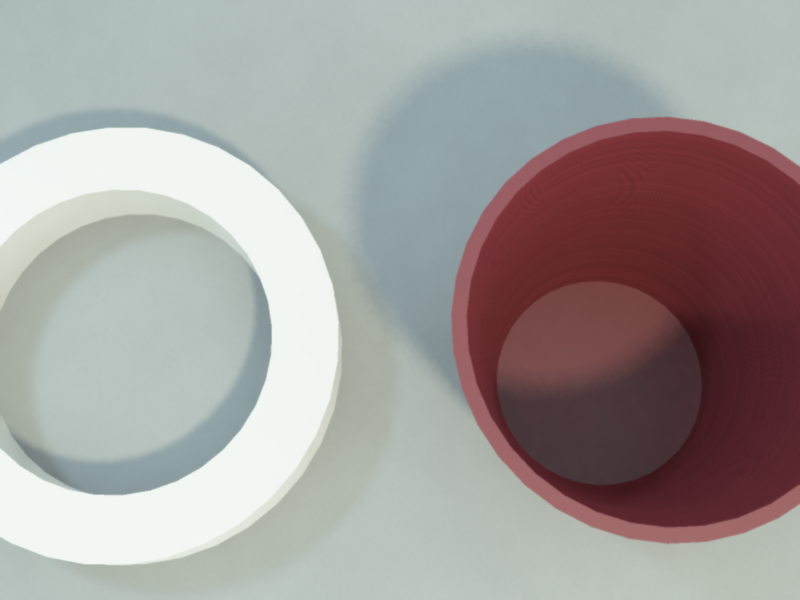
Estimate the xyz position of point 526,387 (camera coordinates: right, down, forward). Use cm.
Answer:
(3.3, 2.3, 34.0)

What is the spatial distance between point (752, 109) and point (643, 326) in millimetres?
69

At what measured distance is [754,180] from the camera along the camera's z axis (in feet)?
0.890

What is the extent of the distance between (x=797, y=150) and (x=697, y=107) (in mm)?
29

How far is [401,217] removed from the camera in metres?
0.353

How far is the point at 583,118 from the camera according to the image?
0.359 m

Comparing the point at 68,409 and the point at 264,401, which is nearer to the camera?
the point at 264,401

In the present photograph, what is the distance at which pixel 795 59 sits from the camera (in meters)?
0.362

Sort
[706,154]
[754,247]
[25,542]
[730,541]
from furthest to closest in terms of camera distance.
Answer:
[730,541], [25,542], [754,247], [706,154]

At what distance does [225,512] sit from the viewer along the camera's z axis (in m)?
0.314

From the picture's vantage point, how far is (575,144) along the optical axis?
26.3 centimetres

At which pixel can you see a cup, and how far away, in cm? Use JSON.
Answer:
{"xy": [641, 329], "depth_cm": 34.3}

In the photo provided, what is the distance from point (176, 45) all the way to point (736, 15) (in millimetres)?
155

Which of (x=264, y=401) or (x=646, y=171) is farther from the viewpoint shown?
(x=264, y=401)

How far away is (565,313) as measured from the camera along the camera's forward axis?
0.344m

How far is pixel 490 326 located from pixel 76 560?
0.369 feet

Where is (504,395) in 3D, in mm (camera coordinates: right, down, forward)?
(27, 25, 340)

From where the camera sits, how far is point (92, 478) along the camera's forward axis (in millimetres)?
339
